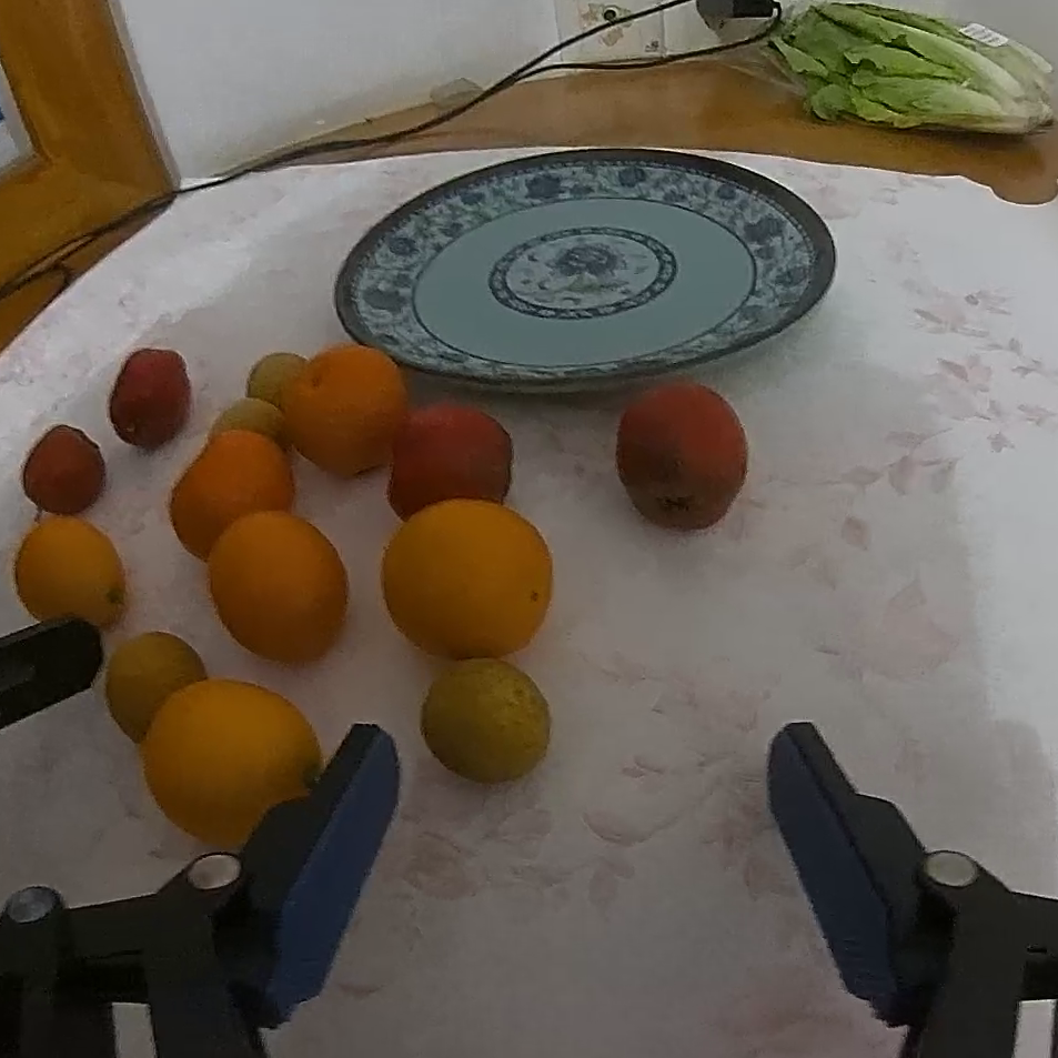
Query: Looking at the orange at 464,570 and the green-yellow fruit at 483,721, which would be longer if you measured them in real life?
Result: The orange
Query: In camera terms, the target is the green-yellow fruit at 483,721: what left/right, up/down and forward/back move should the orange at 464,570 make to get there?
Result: Right 0.4 cm, down 2.7 cm, back 0.8 cm
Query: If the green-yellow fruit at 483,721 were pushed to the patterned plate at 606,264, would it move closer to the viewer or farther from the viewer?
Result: Farther
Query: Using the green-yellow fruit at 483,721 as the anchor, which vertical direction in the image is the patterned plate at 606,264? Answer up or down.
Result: Up
